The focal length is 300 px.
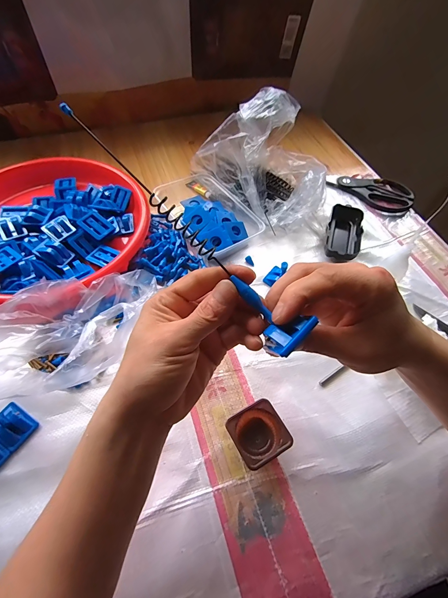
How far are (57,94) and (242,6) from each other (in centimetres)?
40.1

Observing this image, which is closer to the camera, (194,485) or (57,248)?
(194,485)

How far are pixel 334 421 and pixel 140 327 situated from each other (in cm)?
25.0

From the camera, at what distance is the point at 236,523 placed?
0.279 meters

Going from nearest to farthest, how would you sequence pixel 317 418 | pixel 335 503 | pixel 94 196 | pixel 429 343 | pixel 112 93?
1. pixel 429 343
2. pixel 335 503
3. pixel 317 418
4. pixel 94 196
5. pixel 112 93

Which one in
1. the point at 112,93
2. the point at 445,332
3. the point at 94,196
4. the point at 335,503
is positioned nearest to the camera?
the point at 335,503

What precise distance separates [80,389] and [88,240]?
22.1 cm

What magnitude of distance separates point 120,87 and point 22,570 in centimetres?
78.2

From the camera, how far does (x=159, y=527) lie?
27.3 centimetres

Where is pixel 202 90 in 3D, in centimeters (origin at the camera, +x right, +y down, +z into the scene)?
(-4.9, -46.8, 67.7)

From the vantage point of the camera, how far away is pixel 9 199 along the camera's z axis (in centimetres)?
49.9

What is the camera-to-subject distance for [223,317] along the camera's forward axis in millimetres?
207

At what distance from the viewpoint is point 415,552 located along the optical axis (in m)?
0.272

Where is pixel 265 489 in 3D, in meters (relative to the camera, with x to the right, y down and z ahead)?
(0.041, 0.191, 0.293)

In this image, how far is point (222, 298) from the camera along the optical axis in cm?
20.6

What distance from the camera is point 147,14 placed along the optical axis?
1.862 ft

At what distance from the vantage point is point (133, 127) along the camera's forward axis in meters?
0.676

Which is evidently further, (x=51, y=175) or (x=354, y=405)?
(x=51, y=175)

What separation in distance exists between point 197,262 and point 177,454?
10.16 inches

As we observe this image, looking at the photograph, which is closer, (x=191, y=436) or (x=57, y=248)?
(x=191, y=436)

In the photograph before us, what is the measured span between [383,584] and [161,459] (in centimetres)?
22.7

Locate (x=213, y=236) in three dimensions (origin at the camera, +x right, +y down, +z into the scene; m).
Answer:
(-0.017, -0.094, 0.452)

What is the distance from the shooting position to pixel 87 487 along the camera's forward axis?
19.2cm
